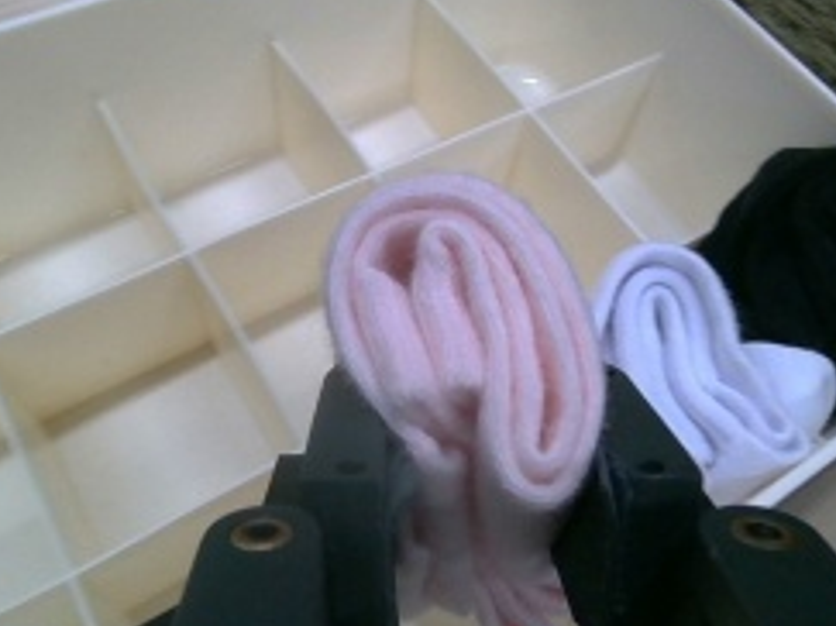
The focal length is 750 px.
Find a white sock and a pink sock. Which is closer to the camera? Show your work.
White sock: at (689, 355), depth ≈ 17.3 cm
Pink sock: at (479, 369), depth ≈ 8.7 cm
Depths: 8.7 < 17.3
Closer: pink sock
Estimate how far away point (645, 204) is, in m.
0.28
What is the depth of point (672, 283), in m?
0.18
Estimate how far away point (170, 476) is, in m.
0.22
